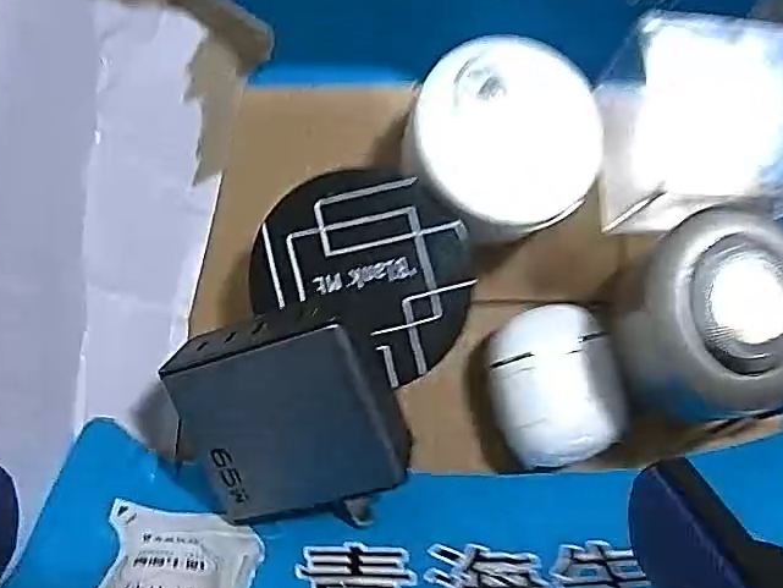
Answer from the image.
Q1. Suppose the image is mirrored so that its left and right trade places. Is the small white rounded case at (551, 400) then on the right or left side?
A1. left

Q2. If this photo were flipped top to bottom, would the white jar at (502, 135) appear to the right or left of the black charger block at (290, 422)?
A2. right

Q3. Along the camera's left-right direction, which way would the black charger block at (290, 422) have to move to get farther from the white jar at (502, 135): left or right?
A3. left

